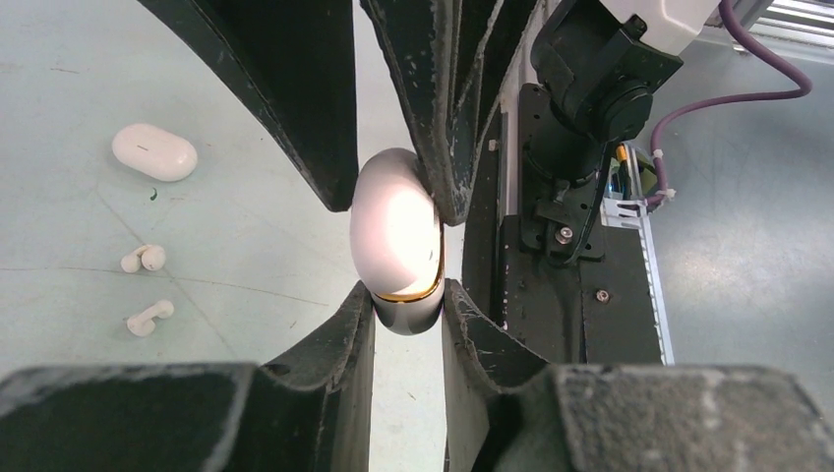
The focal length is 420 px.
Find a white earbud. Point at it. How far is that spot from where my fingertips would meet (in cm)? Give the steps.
Where the fingertips would meet: at (413, 287), depth ≈ 14.9 cm
White earbud: at (146, 258), depth ≈ 29.3 cm
Forward = object depth - fingertip depth = 29.3 - 14.9 = 14.4 cm
Right of the fingertips ≈ -18.9 cm
Down from the fingertips ≈ -0.3 cm
Distance = √(forward² + right² + down²) = √(14.4² + (-18.9)² + (-0.3)²) = 23.8 cm
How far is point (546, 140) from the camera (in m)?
0.35
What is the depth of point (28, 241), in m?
0.30
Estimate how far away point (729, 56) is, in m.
0.52
